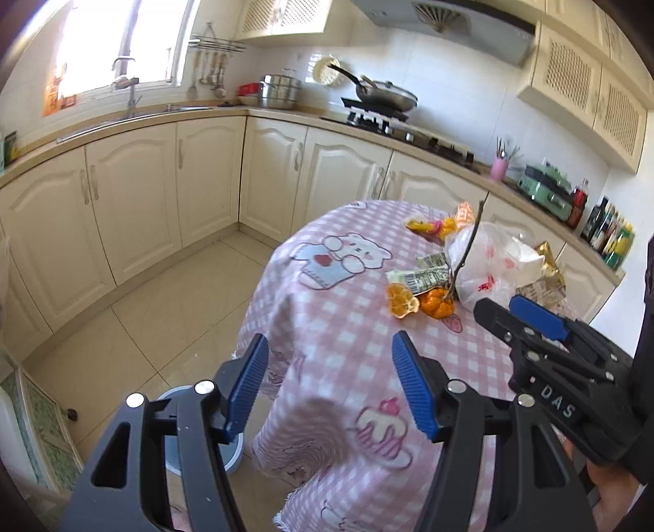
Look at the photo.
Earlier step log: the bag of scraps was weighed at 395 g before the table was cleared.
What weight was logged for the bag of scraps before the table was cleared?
395 g

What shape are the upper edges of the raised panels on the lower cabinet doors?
Curved arches

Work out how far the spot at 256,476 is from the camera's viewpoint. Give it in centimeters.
56.2

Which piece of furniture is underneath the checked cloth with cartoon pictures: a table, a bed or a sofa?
Table

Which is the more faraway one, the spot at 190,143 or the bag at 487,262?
spot at 190,143

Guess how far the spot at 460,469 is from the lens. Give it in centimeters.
4.1

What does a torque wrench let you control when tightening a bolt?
It lets you control how much turning force is applied to the bolt.

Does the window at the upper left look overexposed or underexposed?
Overexposed

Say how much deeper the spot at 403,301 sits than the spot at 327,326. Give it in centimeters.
3.1

